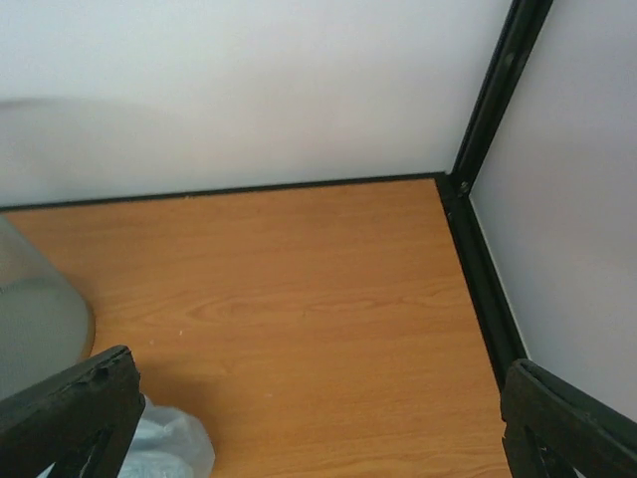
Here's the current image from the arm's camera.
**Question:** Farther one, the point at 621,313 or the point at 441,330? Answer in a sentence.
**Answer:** Between the point at 621,313 and the point at 441,330, the one lying at greater depth is the point at 441,330.

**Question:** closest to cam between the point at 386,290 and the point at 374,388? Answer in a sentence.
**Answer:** Of the two, the point at 386,290 and the point at 374,388, the one nearest the camera is the point at 374,388.

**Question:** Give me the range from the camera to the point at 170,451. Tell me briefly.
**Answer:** The point at 170,451 sits 0.338 meters from the camera.

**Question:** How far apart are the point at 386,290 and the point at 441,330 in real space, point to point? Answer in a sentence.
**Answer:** The straight-line distance between the point at 386,290 and the point at 441,330 is 0.080 meters.

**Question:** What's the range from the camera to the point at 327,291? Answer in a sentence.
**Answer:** Along the camera's viewing axis, the point at 327,291 is 0.495 meters out.

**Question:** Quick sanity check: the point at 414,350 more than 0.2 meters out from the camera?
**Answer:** Yes

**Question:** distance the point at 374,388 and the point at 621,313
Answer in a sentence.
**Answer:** From the point at 374,388 to the point at 621,313 it is 0.242 meters.

